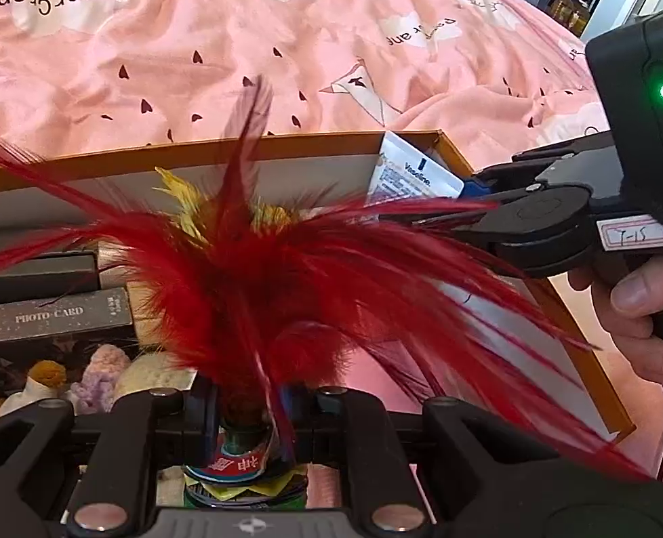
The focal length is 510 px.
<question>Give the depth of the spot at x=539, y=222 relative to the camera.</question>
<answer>17.3 centimetres or so.</answer>
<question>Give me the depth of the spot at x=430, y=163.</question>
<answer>It's roughly 28.1 centimetres from the lens.</answer>
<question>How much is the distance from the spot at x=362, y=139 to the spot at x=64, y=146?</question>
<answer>Close to 22.3 centimetres.</answer>
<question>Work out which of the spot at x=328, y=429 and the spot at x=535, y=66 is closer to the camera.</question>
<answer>The spot at x=328, y=429 is nearer the lens.</answer>
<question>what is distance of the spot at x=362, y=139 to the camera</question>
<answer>The spot at x=362, y=139 sits about 29.3 centimetres away.</answer>
